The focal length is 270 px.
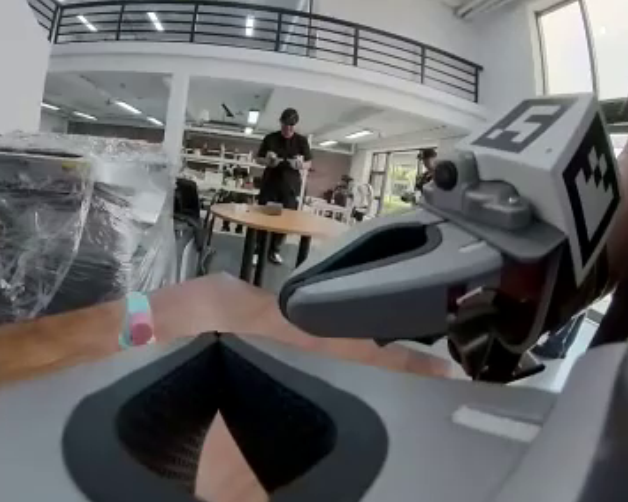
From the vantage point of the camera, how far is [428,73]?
417.4cm

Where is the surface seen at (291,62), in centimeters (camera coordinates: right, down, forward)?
(-16.3, -262.6, 325.6)

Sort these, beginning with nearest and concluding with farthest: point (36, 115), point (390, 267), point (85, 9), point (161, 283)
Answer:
point (390, 267) < point (161, 283) < point (36, 115) < point (85, 9)

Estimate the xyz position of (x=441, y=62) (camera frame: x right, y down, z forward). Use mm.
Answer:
(2469, -3092, 4117)

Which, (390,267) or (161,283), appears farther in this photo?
(161,283)

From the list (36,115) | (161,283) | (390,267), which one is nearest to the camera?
(390,267)

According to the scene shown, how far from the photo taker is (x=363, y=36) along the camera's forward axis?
3.676 metres

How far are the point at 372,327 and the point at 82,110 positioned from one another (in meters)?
6.585

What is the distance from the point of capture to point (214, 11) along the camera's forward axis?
2.923 m

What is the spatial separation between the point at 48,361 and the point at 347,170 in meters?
6.080

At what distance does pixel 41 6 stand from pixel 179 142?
10.839ft

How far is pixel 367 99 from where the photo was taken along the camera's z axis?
3786 mm

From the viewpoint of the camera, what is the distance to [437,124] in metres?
4.574

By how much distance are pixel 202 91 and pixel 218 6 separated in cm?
138.2

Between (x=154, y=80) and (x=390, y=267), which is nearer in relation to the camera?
(x=390, y=267)

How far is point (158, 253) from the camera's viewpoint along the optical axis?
0.693 metres

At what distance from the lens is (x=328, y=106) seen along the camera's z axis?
420.3 centimetres

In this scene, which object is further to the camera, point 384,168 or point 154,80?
point 384,168

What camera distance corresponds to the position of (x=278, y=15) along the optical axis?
312.7cm

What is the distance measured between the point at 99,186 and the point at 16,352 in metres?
0.357

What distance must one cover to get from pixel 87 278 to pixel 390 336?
2.118 ft

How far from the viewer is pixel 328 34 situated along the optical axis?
3.526 metres

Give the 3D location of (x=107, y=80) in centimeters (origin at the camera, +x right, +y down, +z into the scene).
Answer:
(-316.4, -275.0, 283.8)
